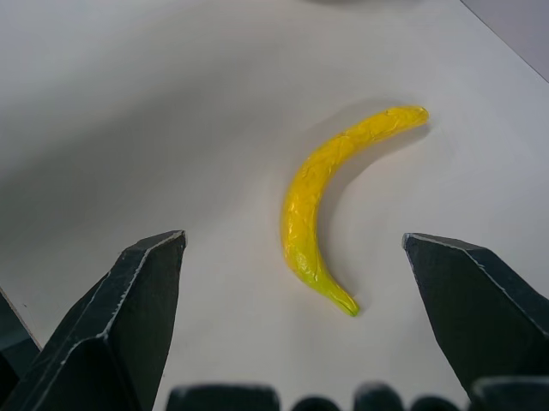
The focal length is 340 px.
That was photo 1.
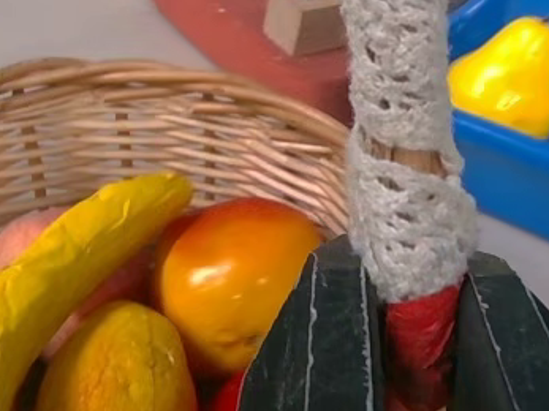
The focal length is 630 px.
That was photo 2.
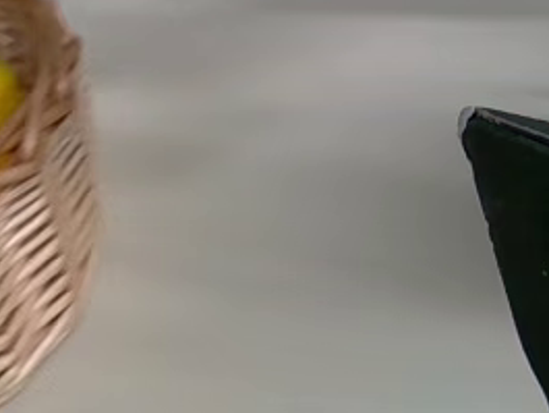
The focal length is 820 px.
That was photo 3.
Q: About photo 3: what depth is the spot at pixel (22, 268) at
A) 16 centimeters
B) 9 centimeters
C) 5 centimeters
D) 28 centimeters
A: D
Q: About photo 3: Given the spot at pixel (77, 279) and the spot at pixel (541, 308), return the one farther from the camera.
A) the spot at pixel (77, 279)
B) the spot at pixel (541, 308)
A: A
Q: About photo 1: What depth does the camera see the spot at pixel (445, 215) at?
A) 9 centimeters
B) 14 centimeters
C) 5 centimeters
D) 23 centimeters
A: D
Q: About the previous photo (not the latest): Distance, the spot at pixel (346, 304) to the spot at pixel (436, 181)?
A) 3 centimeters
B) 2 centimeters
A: B
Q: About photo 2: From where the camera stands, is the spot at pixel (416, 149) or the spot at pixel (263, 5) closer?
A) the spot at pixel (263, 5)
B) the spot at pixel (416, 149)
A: B
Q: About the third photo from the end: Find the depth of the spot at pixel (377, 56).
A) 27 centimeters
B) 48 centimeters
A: A
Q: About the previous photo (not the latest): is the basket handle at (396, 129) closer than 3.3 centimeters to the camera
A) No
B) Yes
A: A
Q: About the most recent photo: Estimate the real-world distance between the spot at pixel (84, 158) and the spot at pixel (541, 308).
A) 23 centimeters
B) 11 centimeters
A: A
